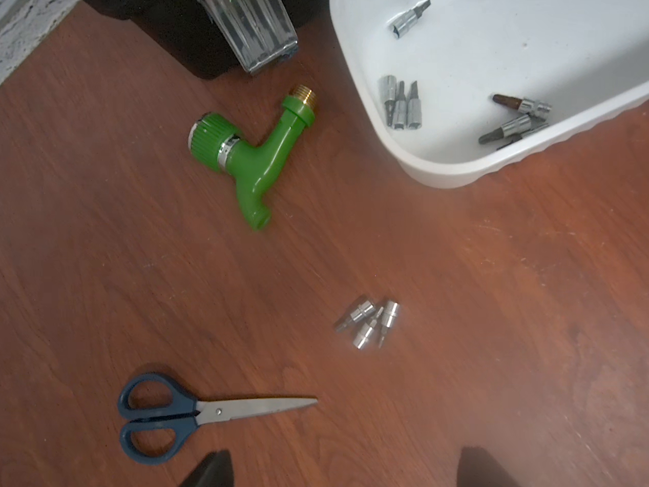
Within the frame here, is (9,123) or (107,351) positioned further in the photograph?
(9,123)

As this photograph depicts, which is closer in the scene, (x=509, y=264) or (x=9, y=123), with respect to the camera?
(x=509, y=264)

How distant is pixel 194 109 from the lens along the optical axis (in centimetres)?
32.9

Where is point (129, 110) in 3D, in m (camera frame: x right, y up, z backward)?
(-0.184, 0.118, -0.351)

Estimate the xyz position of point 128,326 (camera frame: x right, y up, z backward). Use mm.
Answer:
(-173, -70, -317)

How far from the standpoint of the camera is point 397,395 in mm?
244

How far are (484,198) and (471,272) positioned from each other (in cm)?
5.2

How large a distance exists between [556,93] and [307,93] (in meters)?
0.180

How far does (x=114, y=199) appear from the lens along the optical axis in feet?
1.119

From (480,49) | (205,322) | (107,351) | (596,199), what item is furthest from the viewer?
(107,351)

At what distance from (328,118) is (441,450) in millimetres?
251

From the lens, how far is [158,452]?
11.46 inches

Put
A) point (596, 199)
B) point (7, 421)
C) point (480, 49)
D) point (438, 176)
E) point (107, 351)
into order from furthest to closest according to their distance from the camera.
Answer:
point (7, 421) → point (107, 351) → point (480, 49) → point (596, 199) → point (438, 176)

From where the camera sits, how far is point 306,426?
0.259 m

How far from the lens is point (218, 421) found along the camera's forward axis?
0.898 ft

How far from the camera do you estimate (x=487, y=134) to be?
244mm

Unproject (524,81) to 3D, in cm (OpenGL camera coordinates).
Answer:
(14.5, 10.9, -24.5)

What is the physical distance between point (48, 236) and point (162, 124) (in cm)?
15.6

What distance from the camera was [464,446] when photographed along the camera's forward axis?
0.226 m

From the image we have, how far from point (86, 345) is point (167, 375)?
0.092 meters

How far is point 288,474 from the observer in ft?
0.845

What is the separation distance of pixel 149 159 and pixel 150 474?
0.258 meters
